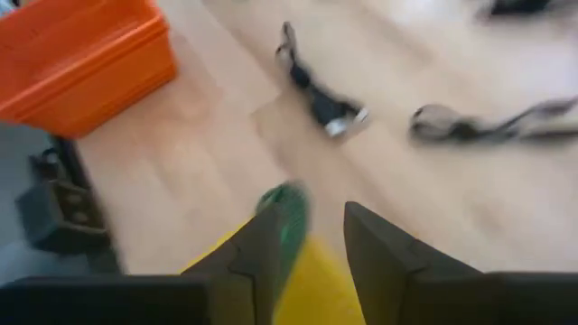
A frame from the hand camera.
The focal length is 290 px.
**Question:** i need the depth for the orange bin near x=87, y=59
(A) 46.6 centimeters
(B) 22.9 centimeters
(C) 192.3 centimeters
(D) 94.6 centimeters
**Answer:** (B) 22.9 centimeters

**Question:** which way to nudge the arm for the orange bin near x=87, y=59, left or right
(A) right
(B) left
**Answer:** (B) left

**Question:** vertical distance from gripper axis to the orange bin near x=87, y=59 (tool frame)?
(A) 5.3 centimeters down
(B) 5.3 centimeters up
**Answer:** (B) 5.3 centimeters up

